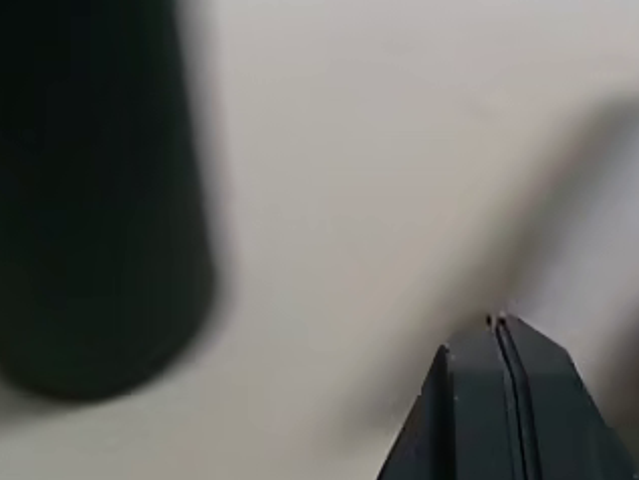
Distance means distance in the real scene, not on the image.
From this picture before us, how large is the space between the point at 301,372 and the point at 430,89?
0.399ft

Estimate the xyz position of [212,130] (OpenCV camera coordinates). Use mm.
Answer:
(-32, -34, 258)

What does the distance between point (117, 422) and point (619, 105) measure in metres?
0.186

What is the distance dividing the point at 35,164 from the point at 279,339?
83 mm

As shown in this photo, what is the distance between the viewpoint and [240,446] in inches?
6.93

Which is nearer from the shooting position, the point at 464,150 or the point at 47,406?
the point at 47,406

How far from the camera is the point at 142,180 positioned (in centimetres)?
14.5

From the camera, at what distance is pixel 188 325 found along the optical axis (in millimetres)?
185

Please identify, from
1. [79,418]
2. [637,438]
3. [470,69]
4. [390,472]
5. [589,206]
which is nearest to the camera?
[390,472]

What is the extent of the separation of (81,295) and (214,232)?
3.9 centimetres

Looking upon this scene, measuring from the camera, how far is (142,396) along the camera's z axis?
18.6 cm

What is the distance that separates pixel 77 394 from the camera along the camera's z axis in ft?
0.594

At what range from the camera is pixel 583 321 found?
7.56 inches

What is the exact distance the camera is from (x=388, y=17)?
0.989ft

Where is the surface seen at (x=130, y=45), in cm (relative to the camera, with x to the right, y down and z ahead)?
(-2.7, -2.8, 12.3)

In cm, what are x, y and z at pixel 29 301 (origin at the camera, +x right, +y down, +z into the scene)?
(-5.4, 1.2, 15.5)

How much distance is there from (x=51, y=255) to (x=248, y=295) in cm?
6.8

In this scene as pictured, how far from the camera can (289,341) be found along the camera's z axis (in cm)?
19.6

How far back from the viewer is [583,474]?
89 millimetres

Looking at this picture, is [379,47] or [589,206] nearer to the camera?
[589,206]

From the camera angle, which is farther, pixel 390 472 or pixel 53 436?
pixel 53 436

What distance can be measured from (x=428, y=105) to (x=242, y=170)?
6.6 centimetres

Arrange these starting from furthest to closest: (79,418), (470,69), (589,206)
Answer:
(470,69), (589,206), (79,418)
